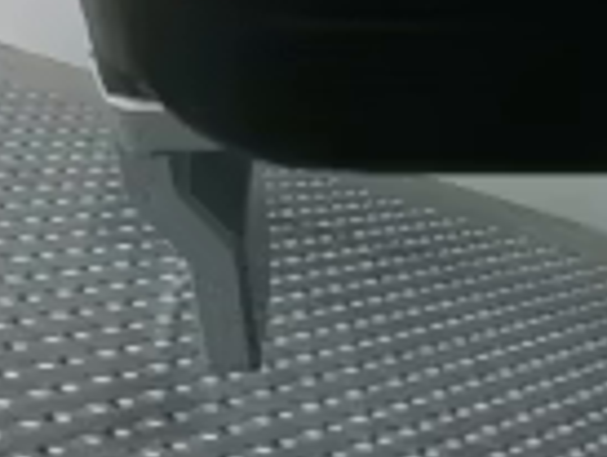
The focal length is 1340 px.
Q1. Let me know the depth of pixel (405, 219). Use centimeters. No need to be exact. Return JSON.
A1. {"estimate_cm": 75}

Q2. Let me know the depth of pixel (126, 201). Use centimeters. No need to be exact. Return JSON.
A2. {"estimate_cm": 64}

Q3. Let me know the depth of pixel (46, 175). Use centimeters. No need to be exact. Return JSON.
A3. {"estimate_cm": 64}

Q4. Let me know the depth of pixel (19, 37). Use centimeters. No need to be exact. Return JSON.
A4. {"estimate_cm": 124}

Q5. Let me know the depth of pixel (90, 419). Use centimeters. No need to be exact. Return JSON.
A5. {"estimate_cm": 46}

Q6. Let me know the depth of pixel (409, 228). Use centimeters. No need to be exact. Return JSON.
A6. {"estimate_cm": 74}

